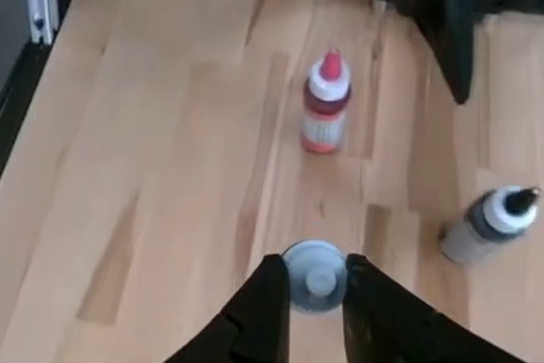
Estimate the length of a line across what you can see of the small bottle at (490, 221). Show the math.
Actual size ≈ 3.2 cm
Edge pixels: (479, 200), (504, 244)
Size in pixels = √((504 − 479)² + (244 − 200)²) = 51 px
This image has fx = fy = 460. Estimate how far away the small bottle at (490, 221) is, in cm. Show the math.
Depth = focal length × actual size / size in pixels = 460 × 3.2 / 51 = 28.9 cm
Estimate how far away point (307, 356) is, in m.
0.340
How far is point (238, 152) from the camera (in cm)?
39.6
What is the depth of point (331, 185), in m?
0.384
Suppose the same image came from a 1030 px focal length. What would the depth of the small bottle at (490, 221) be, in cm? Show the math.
Depth = focal length × actual size / size in pixels = 1030 × 3.2 / 51 = 64.6 cm
